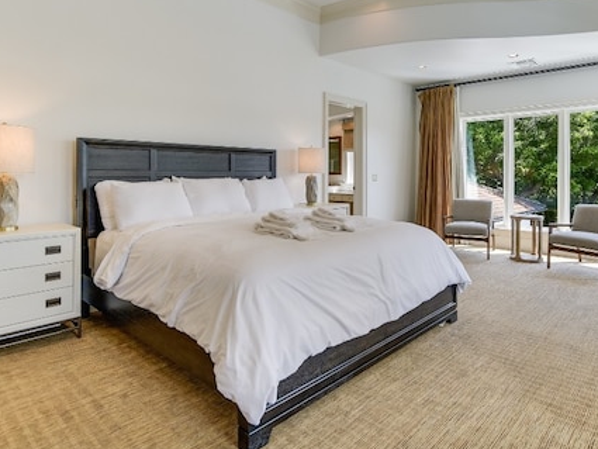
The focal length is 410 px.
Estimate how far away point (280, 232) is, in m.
2.561
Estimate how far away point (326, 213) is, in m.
3.039
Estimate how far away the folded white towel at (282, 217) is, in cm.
272.9
